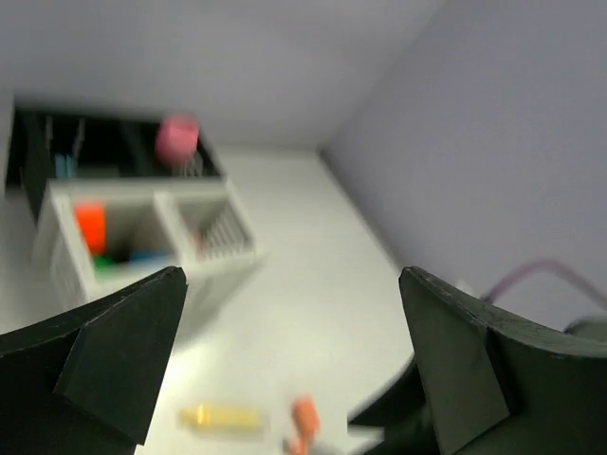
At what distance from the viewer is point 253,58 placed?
60.2cm

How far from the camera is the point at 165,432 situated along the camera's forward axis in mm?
368

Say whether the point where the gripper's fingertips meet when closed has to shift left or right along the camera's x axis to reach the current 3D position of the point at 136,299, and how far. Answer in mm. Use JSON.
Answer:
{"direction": "left", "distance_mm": 44}

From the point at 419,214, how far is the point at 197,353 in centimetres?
57.0

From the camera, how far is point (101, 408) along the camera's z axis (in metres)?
0.089

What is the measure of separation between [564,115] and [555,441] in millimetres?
734

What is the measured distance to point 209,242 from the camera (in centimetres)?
46.0

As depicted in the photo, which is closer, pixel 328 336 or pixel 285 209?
pixel 328 336

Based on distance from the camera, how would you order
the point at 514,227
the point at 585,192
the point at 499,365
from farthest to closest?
the point at 514,227
the point at 585,192
the point at 499,365

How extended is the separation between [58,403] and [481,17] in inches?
33.50

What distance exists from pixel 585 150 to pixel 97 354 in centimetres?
75.9

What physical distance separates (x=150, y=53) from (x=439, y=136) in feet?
1.846

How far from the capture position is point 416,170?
2.669 feet

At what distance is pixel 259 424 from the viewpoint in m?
0.428

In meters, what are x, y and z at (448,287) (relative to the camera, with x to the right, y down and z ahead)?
(0.044, 0.017, 0.114)

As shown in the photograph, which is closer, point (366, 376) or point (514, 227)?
point (366, 376)

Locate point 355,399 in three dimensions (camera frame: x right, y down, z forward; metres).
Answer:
(0.070, 0.239, 0.530)

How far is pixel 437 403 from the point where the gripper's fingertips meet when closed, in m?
0.069

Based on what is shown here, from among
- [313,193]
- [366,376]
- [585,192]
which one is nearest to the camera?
[366,376]

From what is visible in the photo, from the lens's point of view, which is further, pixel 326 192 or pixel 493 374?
pixel 326 192

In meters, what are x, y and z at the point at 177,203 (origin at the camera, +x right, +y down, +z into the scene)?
(-0.136, -0.031, 0.392)

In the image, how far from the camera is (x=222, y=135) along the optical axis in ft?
2.347

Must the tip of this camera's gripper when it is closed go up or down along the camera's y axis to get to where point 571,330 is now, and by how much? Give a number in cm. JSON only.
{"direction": "down", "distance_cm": 5.5}

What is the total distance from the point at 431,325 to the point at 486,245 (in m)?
0.703

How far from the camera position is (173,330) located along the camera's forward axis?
136mm

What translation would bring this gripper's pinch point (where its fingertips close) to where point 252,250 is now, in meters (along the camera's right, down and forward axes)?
(-0.053, 0.003, 0.257)

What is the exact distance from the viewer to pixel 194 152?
0.434 m
